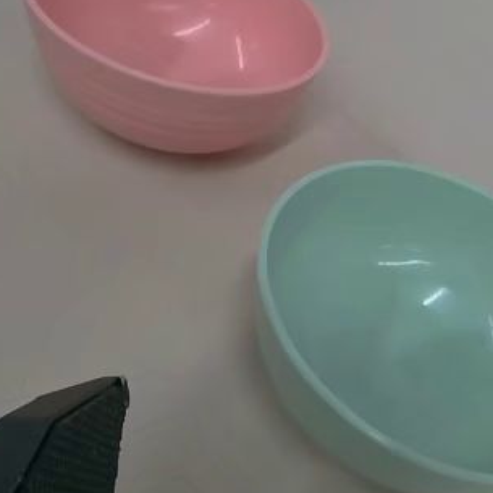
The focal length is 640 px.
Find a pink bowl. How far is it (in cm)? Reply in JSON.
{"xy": [178, 42], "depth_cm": 32.5}
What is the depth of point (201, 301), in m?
0.250
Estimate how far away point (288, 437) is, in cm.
22.6
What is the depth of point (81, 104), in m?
0.263
